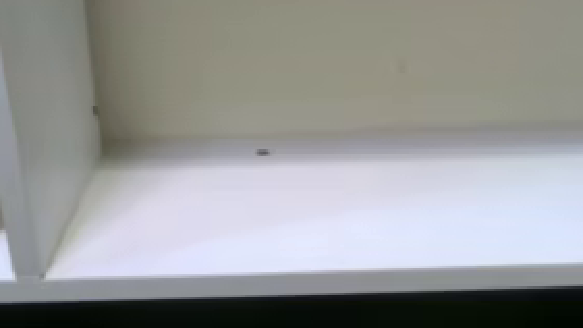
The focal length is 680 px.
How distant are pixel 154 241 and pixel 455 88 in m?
0.231

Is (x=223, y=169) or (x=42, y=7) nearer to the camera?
(x=42, y=7)

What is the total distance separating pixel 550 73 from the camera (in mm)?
466

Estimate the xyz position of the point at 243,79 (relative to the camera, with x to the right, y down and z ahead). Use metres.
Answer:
(-0.032, -0.053, 0.451)

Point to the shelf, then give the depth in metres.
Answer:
(420,204), 0.377 metres

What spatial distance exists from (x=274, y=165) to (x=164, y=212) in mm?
86

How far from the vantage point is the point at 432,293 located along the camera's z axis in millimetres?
336

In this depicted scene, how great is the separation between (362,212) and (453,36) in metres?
0.147

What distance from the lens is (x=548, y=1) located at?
450mm

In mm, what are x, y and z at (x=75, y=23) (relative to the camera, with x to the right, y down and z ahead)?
(-126, -81, 396)

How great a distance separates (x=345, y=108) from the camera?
46.4cm

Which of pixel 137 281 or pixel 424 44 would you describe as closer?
pixel 137 281

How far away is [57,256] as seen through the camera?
0.322 m

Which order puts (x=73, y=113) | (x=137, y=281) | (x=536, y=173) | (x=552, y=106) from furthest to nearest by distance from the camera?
(x=552, y=106) → (x=536, y=173) → (x=73, y=113) → (x=137, y=281)

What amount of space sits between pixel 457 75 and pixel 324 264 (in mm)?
197

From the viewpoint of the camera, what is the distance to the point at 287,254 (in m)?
0.326

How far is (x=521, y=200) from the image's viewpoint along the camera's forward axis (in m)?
0.382

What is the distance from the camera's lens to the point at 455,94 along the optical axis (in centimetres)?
46.6
